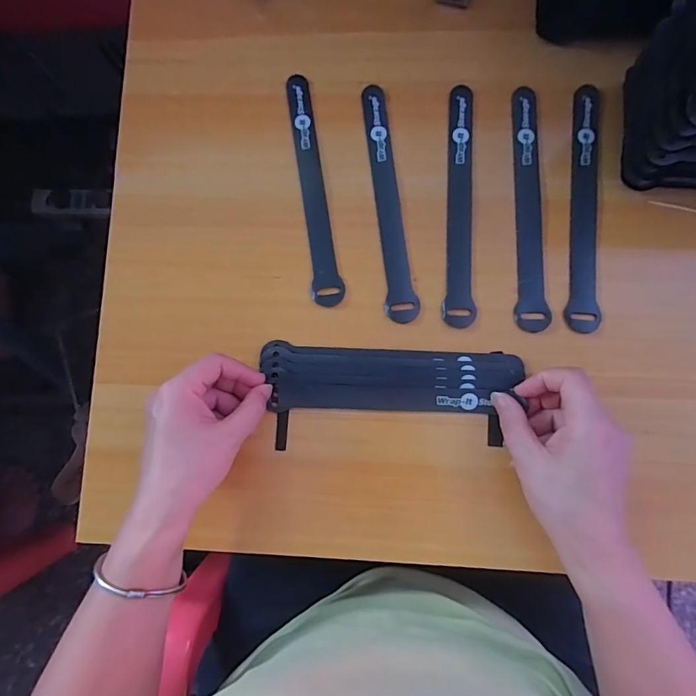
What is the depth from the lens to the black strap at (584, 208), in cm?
34.6
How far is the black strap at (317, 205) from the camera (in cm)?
36.1
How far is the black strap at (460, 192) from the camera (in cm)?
35.3
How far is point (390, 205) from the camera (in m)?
0.353
